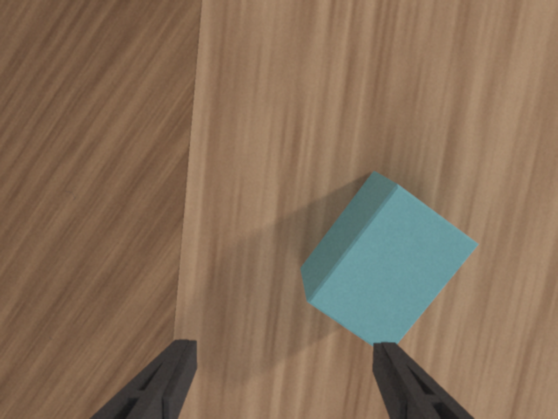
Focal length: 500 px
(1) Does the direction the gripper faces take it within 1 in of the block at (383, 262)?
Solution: No.
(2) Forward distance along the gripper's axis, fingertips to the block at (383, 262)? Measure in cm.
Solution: 8.9 cm forward.
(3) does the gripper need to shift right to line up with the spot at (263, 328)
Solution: No.
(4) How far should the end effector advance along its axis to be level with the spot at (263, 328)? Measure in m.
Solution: Roughly 0.136 m ahead of the tips.
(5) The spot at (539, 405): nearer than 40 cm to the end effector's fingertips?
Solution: Yes.
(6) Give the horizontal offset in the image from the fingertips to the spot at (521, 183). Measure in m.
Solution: 0.117 m to the right, approximately.
